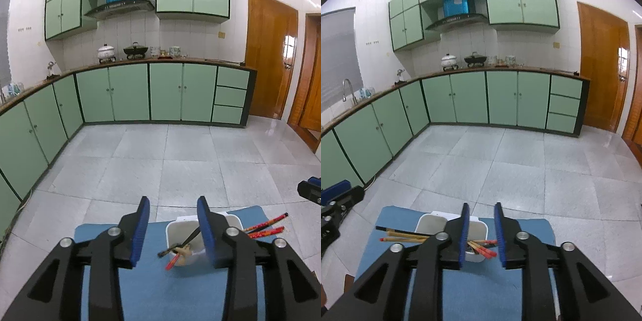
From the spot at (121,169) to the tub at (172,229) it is 114 cm.
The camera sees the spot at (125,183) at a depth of 125 cm.
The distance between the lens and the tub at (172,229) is 30 cm.
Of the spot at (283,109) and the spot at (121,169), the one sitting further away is the spot at (283,109).
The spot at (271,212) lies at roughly 95 cm from the camera.
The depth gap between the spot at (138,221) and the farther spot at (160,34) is 160 cm.
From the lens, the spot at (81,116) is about 196 cm away.
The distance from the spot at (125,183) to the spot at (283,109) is 269 cm.
